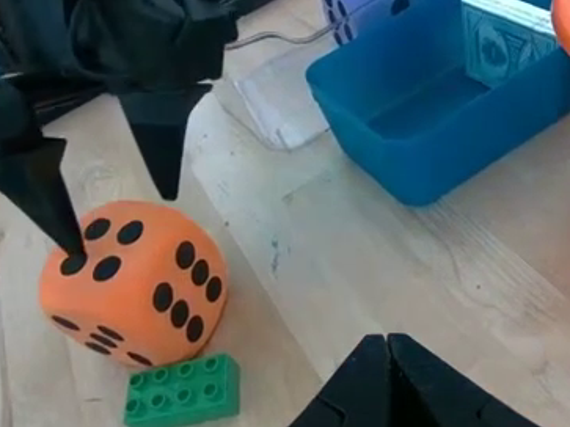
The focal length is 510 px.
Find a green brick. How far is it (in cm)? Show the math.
Location: (182, 394)
Endpoints: (126, 406), (238, 382)
Size in the image = sqrt((238 - 126)^2 + (406 - 382)^2) = 115 px
Real size: about 6.6 cm
Distance = focal length * real size / size in the image = 510 * 6.6 / 115 = 29.3 cm
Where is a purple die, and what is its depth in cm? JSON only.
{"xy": [360, 3], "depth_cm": 39.6}
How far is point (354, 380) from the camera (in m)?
0.079
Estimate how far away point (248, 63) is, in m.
0.527
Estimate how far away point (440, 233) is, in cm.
33.2
